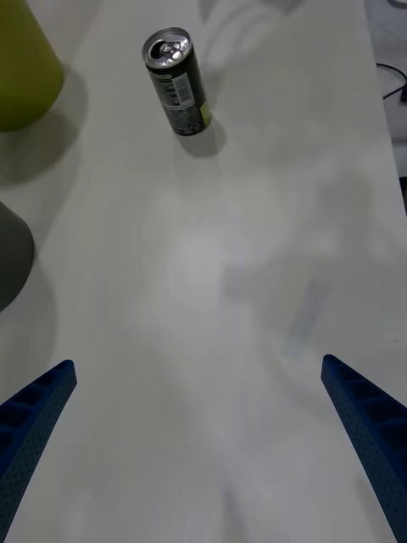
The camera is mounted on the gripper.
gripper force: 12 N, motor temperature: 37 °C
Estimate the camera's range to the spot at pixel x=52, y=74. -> 48.0 cm
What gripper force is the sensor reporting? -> 12 N
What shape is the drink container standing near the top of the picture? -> It is a slim upright cylinder.
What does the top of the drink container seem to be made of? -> Shiny metal
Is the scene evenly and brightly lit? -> No, it is rather dim, with soft shadows and a pale glare on the table surface.
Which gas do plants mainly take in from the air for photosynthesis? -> Carbon dioxide
